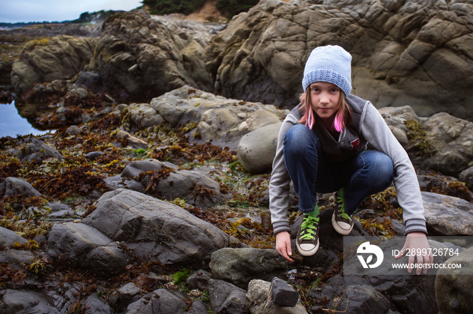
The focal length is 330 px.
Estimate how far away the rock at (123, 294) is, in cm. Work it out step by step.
Edges: (110, 305), (139, 287)
Actual size ≈ 29.6 cm
Size in the image = √((139 − 110)² + (305 − 287)²) = 34 px
Depth = focal length × actual size / size in the image = 330 × 29.6 / 34 = 287.3 cm
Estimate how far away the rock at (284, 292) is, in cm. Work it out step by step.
Edges: (281, 279), (281, 306)
Actual size ≈ 20.0 cm
Size in the image = 306 − 279 = 27 px
Depth = focal length × actual size / size in the image = 330 × 20.0 / 27 = 244.4 cm
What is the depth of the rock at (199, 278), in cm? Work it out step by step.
Edges: (187, 278), (212, 277)
Actual size ≈ 23.8 cm
Size in the image = √((212 − 187)² + (278 − 277)²) = 25 px
Depth = focal length × actual size / size in the image = 330 × 23.8 / 25 = 314.2 cm
